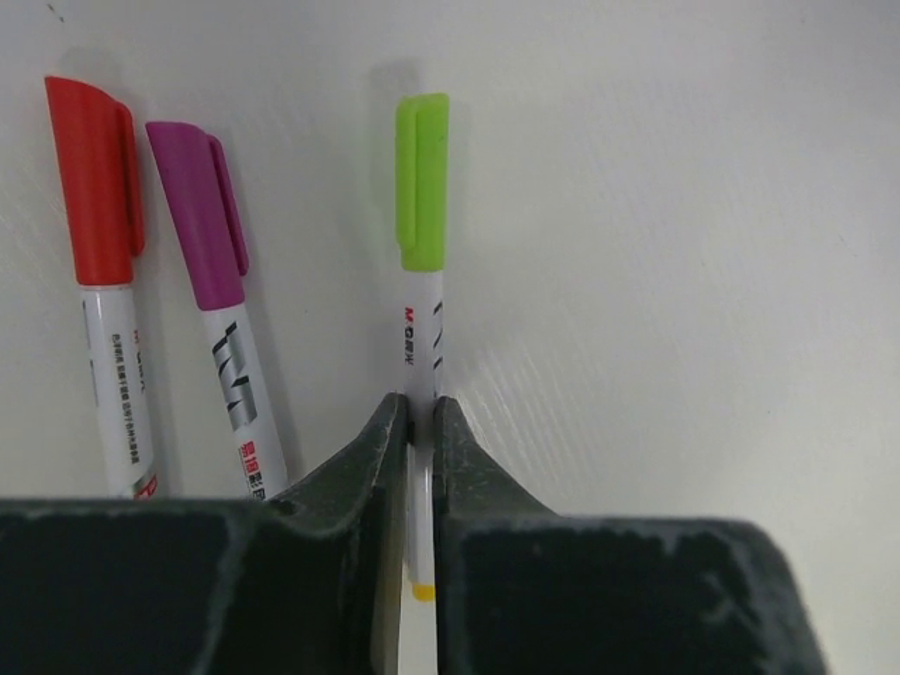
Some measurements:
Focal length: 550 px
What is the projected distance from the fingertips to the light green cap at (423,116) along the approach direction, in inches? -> 1.4in.
